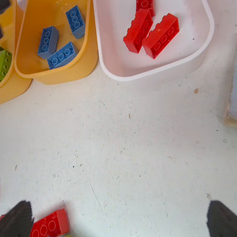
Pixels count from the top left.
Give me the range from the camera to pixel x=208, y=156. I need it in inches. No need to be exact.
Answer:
roughly 10 inches
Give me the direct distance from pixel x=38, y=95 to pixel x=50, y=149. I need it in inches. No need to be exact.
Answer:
roughly 5 inches
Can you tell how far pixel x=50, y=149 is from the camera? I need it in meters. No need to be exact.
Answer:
roughly 0.36 meters
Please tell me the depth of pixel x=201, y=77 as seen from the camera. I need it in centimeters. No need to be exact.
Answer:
roughly 29 centimeters
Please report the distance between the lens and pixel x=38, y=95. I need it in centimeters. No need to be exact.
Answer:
roughly 41 centimeters
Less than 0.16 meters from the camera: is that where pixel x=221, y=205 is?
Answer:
yes
